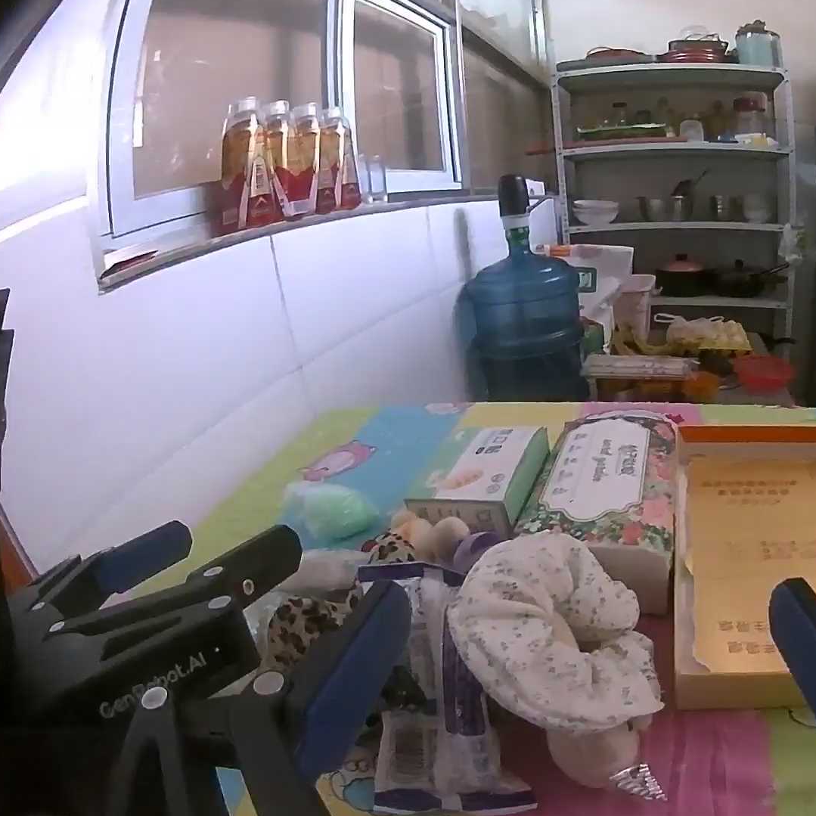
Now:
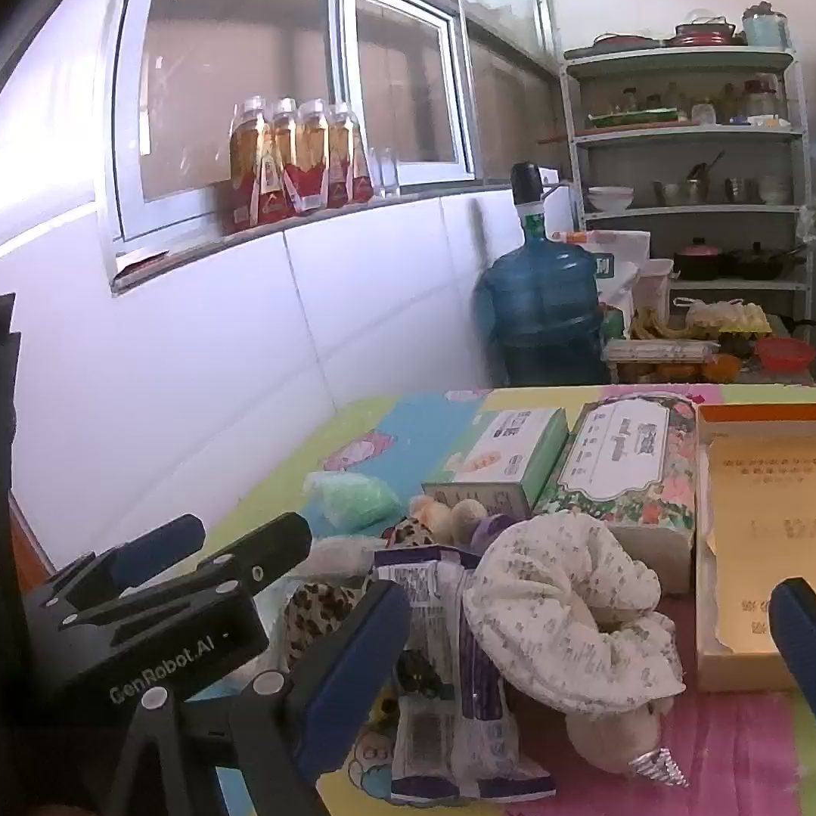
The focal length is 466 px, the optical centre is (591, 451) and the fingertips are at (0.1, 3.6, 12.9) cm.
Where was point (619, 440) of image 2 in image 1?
[600, 460]
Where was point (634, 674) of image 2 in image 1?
[615, 692]
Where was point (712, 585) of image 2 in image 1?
[690, 605]
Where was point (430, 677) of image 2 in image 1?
[414, 693]
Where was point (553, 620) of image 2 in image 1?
[537, 640]
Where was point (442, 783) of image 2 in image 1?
[424, 795]
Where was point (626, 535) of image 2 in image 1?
[606, 555]
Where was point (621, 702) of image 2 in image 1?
[602, 719]
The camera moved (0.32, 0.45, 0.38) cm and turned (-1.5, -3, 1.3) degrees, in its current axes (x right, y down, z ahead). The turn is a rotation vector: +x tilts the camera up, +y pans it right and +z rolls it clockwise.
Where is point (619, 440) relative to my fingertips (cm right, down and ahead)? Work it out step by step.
Match in image 1: (600, 460)
Lens distortion: small
Without the rotation = (600, 460) rotated by (1.5, 3, -1.3) degrees = (625, 447)
Shift in y = 447 - 440 = 7 px, too small to triangulate
Estimated depth: about 27.7 cm
Right of the camera = (x - centre x) * depth / focal length = (619 - 591) * 27.7 / 466 = 1.7 cm
Down from the camera = (y - centre y) * depth / focal length = (440 - 451) * 27.7 / 466 = -0.7 cm
From the fingertips = (right, down, depth) - fingertips = (1.7, -0.7, 27.7) - (0.1, 3.6, 12.9) = (1.6, -4.3, 14.8) cm
Is that point where the fingertips would close? no
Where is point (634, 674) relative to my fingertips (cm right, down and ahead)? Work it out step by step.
Match in image 1: (615, 692)
Lens distortion: too large to triangulate
Estimated depth: about 14.9 cm
Right of the camera: about 1.5 cm
Down from the camera: about 7.8 cm
From the fingertips = (right, down, depth) - fingertips = (1.5, 7.8, 14.9) - (0.1, 3.6, 12.9) = (1.4, 4.2, 2.0) cm
Is that point where the fingertips would close? no
